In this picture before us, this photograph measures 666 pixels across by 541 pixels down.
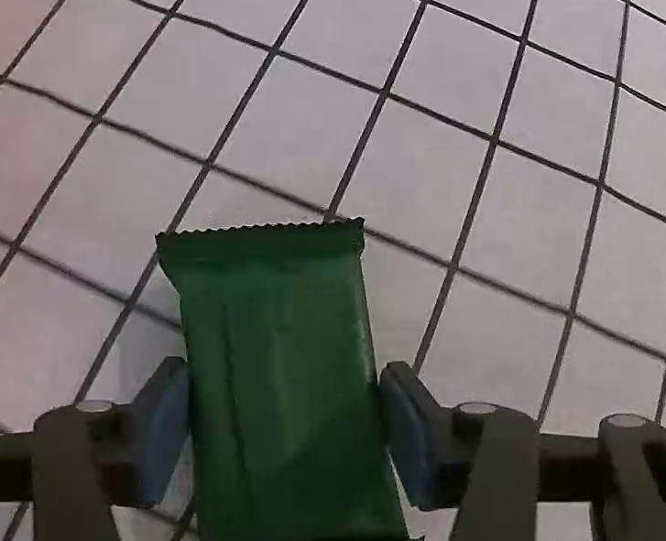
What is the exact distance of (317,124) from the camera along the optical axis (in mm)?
205

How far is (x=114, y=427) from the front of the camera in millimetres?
104

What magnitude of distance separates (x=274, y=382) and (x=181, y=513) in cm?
4.6

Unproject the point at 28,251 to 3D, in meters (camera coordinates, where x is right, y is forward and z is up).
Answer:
(-0.084, 0.178, 0.004)

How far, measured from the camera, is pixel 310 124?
0.20 metres

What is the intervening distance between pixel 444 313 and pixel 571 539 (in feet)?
0.24

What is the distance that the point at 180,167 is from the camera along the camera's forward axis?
194 mm

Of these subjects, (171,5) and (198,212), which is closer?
(198,212)

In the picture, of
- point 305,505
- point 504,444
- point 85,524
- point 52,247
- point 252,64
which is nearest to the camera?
point 85,524

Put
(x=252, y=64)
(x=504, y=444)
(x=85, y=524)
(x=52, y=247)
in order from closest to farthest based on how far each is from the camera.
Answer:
(x=85, y=524) → (x=504, y=444) → (x=52, y=247) → (x=252, y=64)

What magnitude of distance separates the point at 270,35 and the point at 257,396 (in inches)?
4.92

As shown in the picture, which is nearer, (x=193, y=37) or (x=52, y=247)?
(x=52, y=247)

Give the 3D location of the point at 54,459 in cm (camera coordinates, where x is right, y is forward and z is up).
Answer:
(-3.6, 8.4, -2.6)

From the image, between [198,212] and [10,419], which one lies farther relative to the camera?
[198,212]

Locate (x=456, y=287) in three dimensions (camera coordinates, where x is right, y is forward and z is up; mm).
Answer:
(35, 193, -5)

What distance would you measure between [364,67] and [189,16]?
6.1 centimetres

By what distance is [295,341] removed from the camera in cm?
15.0

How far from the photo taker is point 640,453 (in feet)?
0.28

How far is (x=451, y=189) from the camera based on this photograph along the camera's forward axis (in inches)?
8.01

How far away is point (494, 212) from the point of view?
20.3 cm

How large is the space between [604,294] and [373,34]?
11.3 cm

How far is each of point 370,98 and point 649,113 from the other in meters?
0.10

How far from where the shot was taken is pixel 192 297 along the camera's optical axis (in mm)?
151
